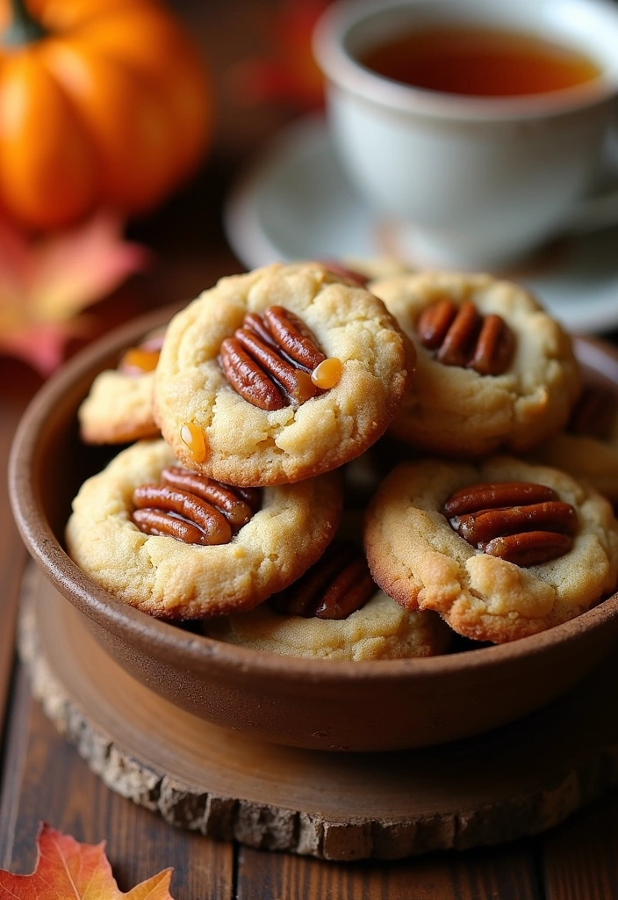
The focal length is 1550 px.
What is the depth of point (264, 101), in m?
0.643
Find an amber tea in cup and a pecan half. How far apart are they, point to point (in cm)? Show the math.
Amber tea in cup: at (479, 61), depth ≈ 53.3 cm
Pecan half: at (513, 521), depth ≈ 33.9 cm
Offset across the image ≈ 15.0 cm
Depth offset = 53.3 - 33.9 = 19.4 cm
Straight-line distance = sqrt(offset across the image^2 + depth offset^2) = sqrt(15.0^2 + 19.4^2) = 24.5 cm
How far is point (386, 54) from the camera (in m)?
0.526
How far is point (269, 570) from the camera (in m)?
0.327
